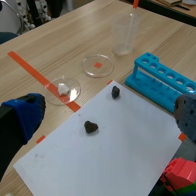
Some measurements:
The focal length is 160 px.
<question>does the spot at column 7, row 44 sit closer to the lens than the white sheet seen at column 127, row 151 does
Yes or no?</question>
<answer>No</answer>
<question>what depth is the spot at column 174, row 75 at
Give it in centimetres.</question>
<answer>Close to 33.9 centimetres.</answer>
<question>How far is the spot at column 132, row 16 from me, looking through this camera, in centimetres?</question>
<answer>The camera is 44.9 centimetres from the spot at column 132, row 16.</answer>
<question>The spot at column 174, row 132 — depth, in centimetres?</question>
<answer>Approximately 33.6 centimetres.</answer>
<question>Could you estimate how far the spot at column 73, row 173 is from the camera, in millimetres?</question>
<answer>About 286 millimetres from the camera.</answer>
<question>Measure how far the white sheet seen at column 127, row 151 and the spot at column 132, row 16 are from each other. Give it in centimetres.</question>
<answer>About 36.0 centimetres, straight-line.</answer>
